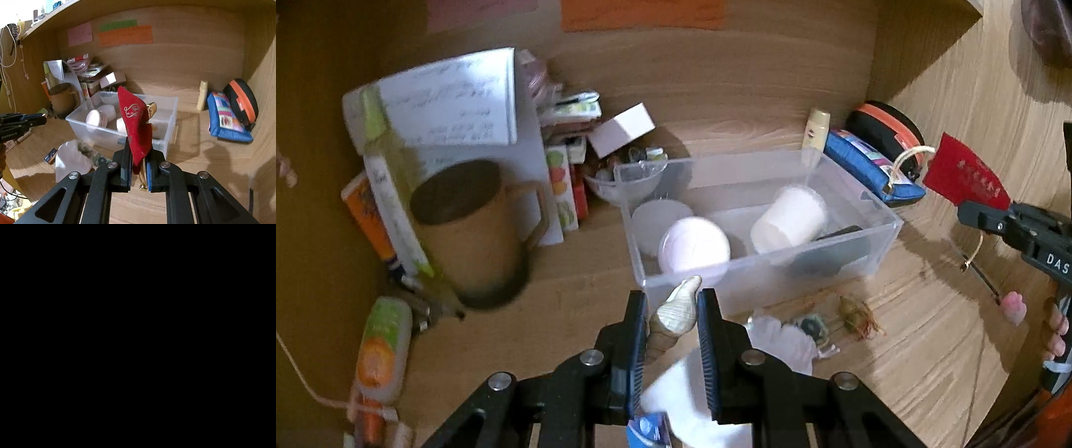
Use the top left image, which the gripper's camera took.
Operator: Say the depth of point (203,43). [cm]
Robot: Close to 30.1 centimetres.
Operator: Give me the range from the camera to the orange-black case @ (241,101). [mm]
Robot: That's 218 millimetres.
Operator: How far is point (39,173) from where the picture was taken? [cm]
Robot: Its depth is about 21.4 centimetres.
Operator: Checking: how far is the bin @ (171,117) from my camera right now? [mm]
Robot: That's 245 millimetres.
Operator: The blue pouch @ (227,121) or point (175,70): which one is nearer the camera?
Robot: That would be the blue pouch @ (227,121).
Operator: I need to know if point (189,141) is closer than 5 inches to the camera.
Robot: No.
